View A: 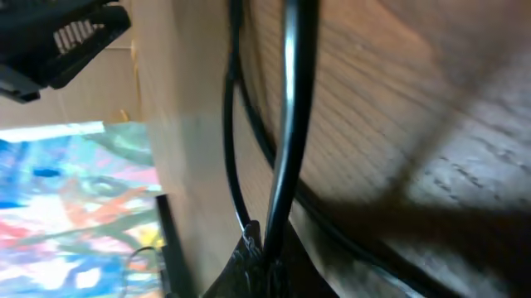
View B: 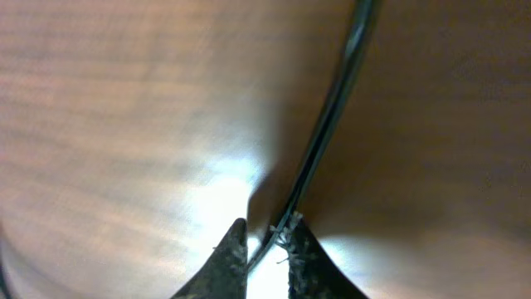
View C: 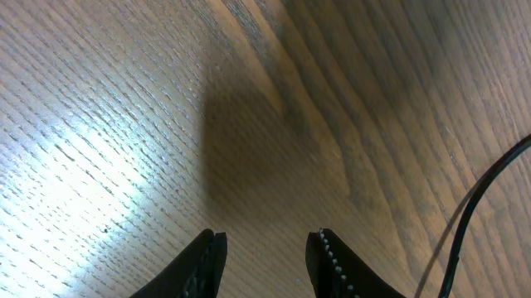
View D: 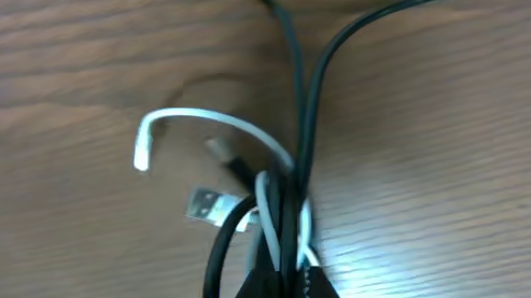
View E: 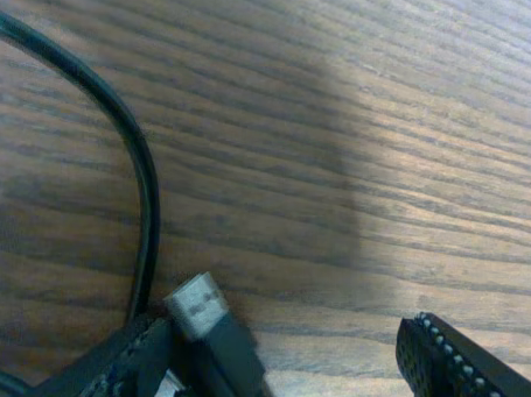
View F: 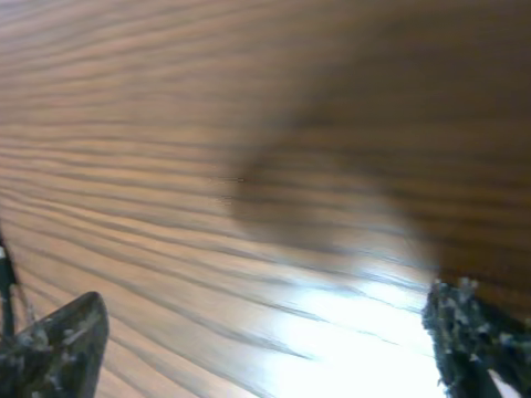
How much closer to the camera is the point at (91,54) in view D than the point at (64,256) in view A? 831 mm
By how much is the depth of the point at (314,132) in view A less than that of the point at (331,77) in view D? 83 mm
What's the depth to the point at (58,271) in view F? Approximately 186 mm
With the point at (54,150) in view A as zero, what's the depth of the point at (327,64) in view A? Approximately -679 mm
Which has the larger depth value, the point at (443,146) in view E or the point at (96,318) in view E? The point at (443,146) in view E
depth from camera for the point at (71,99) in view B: Approximately 104 mm
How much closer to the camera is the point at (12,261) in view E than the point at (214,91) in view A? 74 mm
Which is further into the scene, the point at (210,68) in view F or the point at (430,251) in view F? The point at (210,68) in view F
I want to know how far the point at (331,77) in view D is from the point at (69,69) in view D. Approximately 133 mm
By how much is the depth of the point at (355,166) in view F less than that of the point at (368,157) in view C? 41 mm
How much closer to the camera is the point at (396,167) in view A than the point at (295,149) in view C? 75 mm
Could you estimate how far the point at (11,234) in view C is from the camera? Approximately 114 mm
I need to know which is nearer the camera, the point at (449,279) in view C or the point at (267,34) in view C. The point at (267,34) in view C
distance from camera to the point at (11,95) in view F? Approximately 191 mm
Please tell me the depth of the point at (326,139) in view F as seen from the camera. Approximately 108 mm
